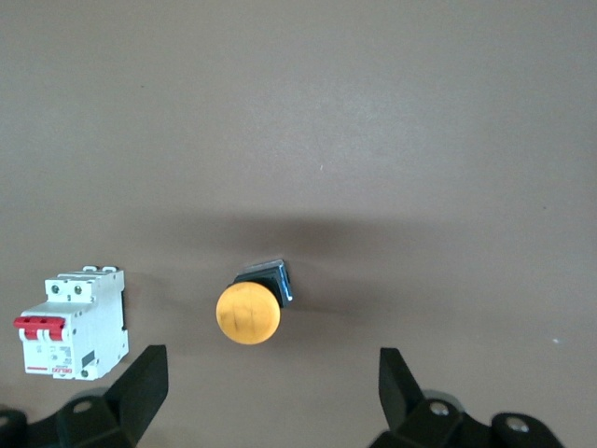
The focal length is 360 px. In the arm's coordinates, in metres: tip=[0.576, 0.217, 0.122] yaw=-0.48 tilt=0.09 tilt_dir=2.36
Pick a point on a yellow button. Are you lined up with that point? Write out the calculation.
Yellow button: pixel (247, 310)
Where the gripper would land: (299, 285)
Gap right in the picture ≈ -0.026 m
Gap up in the picture ≈ 0.004 m
Picture right, in the arm's axes = (cos(yaw), sin(yaw)) = (cos(-0.48), sin(-0.48)) = (0.887, -0.462)
Picture up, in the arm's axes = (-sin(yaw), cos(yaw)) = (0.462, 0.887)
Move = gap right * picture right + gap up * picture up = -0.026 * (0.887, -0.462) + 0.004 * (0.462, 0.887) = (-0.021, 0.016) m
New position = tip + move = (0.576, 0.217) + (-0.021, 0.016) = (0.555, 0.233) m
Length of the move = sqrt((-0.021)^2 + 0.016^2) = 0.026 m
Lined up (within 0.02 m)? 0.026 >= 0.02, so no
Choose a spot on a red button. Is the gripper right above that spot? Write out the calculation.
Red button: pixel (30, 324)
Where the gripper would land: (299, 285)
Gap right in the picture ≈ -0.172 m
Gap up in the picture ≈ -0.010 m
Picture right, in the arm's axes = (cos(yaw), sin(yaw)) = (cos(-0.48), sin(-0.48)) = (0.887, -0.462)
Picture up, in the arm's axes = (-sin(yaw), cos(yaw)) = (0.462, 0.887)
Move = gap right * picture right + gap up * picture up = -0.172 * (0.887, -0.462) + (-0.010) * (0.462, 0.887) = (-0.157, 0.071) m
New position = tip + move = (0.576, 0.217) + (-0.157, 0.071) = (0.419, 0.288) m
Length of the move = sqrt((-0.157)^2 + 0.071^2) = 0.172 m
Lined up (within 0.02 m)? 0.172 >= 0.02, so no
